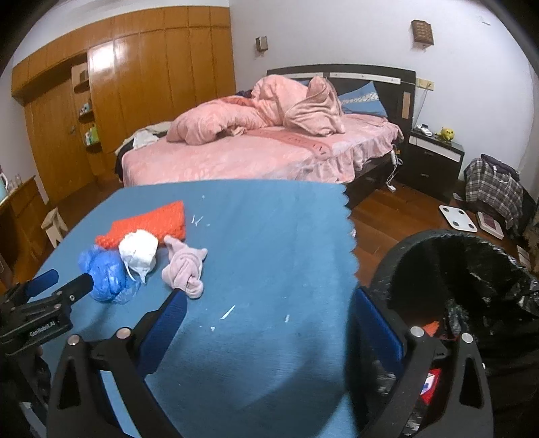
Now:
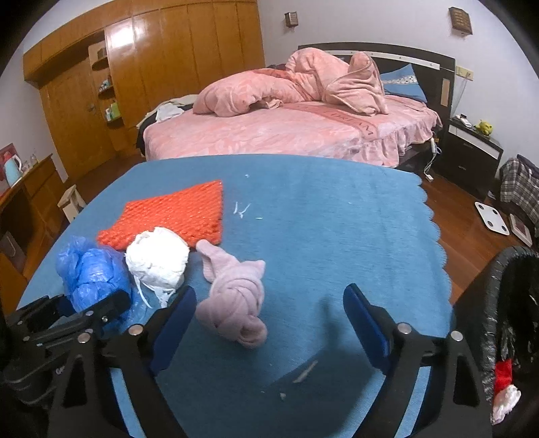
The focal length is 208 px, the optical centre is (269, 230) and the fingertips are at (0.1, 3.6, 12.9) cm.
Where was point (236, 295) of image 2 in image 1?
[184, 262]
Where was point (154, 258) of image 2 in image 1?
[137, 247]
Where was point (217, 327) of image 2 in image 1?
[173, 282]
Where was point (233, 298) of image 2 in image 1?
[182, 263]
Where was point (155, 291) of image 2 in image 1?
[138, 272]
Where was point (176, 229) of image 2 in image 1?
[151, 232]
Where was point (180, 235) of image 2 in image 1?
[154, 236]
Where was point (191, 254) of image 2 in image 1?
[161, 247]
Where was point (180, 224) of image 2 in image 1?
[153, 230]
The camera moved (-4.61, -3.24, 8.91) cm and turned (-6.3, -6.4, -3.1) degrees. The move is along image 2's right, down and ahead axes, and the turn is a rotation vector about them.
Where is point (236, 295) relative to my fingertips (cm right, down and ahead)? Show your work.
Same point in image 1: (184, 262)
Lens distortion: small
Without the rotation = (184, 262) rotated by (6.3, 6.4, 3.1) degrees = (210, 234)
Disparity in y = 234 - 295 = -61 px
Pixels from centre = 234 - 230 = 4 px
Depth = (focal length · move down - pixels from centre · move ahead) / disparity = (208 · (-3.24) - 4 · 8.91) / (-61) = (-673.92 - 35.64) / (-61) = -709.56 / (-61) = 11.6 cm
Right of the camera ≈ -1.9 cm
Down from the camera ≈ 3.8 cm
Offset = (right, down, depth) - fingertips = (-1.9, 3.8, 11.6) - (0.1, 3.6, 12.9) = (-2.0, 0.2, -1.3) cm
Would the fingertips close on that exact spot? maybe
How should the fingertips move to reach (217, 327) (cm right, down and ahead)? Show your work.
Same point in image 1: (173, 282)
Lens distortion: noticeable, but triangulation still works here
Without the rotation = (173, 282) rotated by (6.3, 6.4, 3.1) degrees = (200, 252)
Disparity in y = 252 - 327 = -75 px
Pixels from centre = 252 - 230 = 22 px
Depth = (focal length · move down - pixels from centre · move ahead) / disparity = (208 · (-3.24) - 22 · 8.91) / (-75) = (-673.92 - 196.02) / (-75) = -869.94 / (-75) = 11.6 cm
Right of the camera ≈ -3.2 cm
Down from the camera ≈ 6.0 cm
Offset = (right, down, depth) - fingertips = (-3.2, 6.0, 11.6) - (0.1, 3.6, 12.9) = (-3.3, 2.4, -1.3) cm
Would the fingertips close on that exact spot? no
